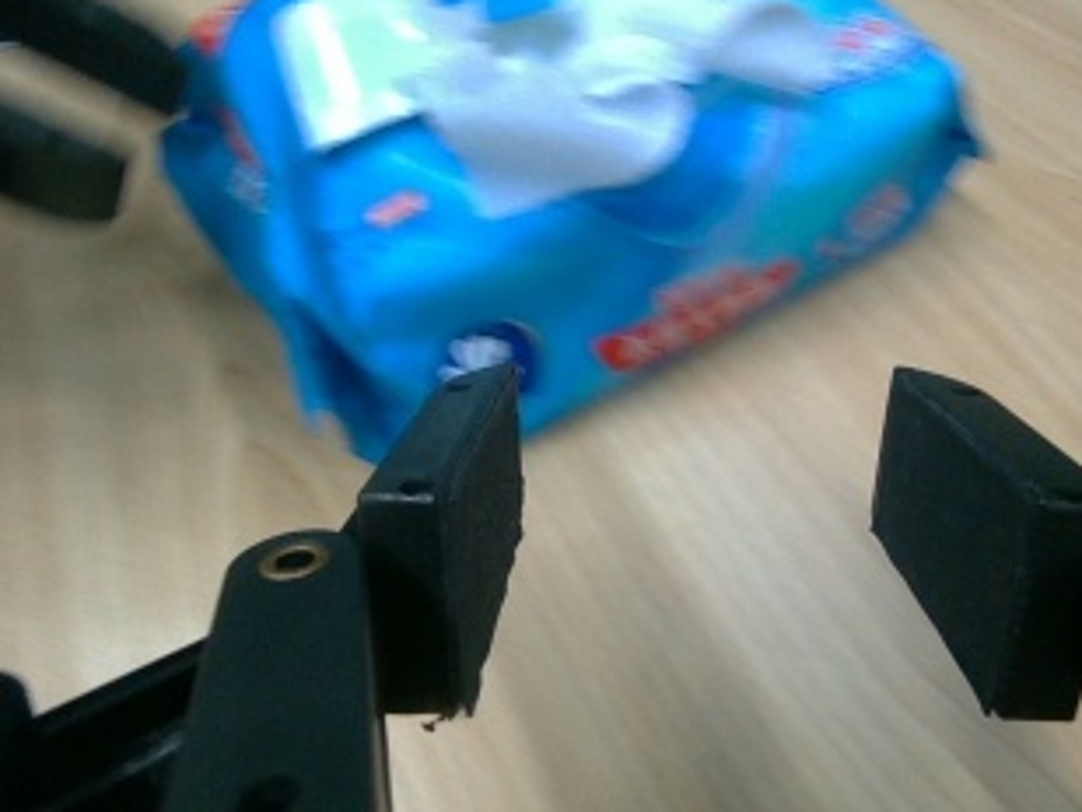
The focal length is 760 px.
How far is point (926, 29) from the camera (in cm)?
33.5
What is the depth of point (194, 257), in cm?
24.3
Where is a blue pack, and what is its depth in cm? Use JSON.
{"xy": [537, 194], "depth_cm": 17.4}
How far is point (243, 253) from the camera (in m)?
0.20
